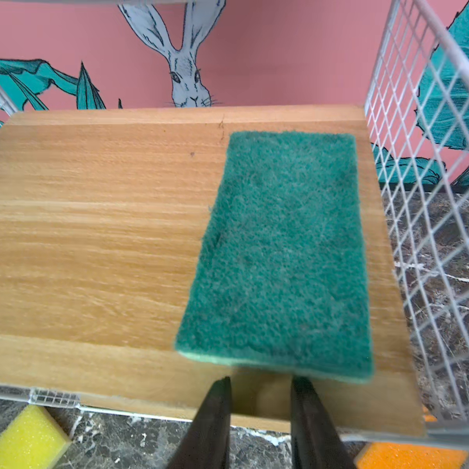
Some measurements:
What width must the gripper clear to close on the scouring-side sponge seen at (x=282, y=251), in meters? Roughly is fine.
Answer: 0.07 meters
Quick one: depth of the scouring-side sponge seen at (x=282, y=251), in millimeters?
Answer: 108 millimeters
